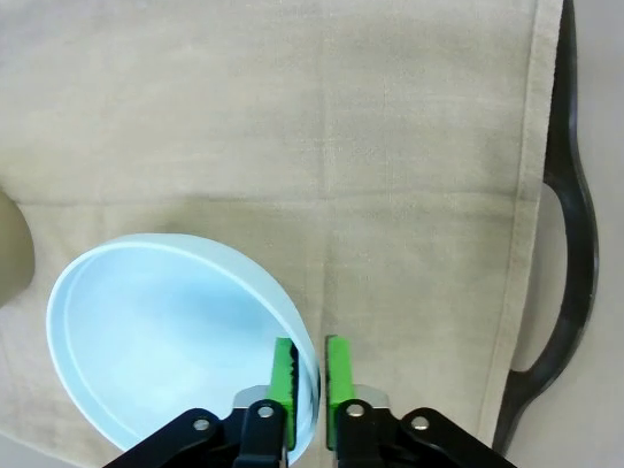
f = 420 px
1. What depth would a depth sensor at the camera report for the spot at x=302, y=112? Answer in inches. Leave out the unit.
6.1
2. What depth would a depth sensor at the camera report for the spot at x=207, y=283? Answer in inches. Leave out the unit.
6.1
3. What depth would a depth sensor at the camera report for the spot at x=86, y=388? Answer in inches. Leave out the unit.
6.3
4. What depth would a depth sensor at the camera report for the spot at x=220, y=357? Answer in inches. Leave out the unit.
6.6
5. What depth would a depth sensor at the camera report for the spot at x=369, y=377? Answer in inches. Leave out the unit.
7.5
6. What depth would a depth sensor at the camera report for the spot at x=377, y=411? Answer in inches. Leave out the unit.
4.2
